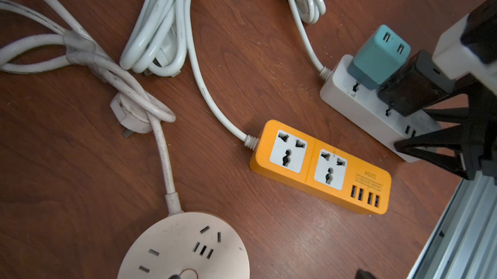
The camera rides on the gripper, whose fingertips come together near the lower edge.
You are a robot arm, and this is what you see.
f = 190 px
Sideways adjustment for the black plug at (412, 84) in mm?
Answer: right 145 mm
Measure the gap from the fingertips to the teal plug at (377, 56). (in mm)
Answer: 213 mm
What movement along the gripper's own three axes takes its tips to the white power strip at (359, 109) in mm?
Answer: right 104 mm, then up 42 mm, then forward 175 mm
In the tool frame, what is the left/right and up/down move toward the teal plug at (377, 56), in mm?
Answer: right 106 mm, then up 95 mm
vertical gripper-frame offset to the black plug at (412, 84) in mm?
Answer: up 70 mm
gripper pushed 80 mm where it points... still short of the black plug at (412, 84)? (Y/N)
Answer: Y
